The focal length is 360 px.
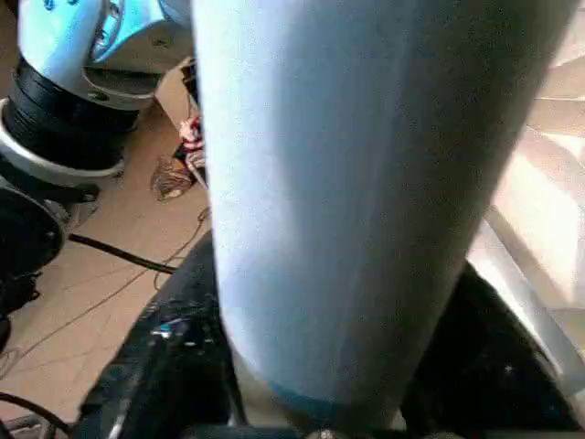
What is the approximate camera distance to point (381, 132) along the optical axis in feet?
0.136

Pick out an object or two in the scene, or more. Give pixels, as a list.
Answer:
- leg [346, 183]
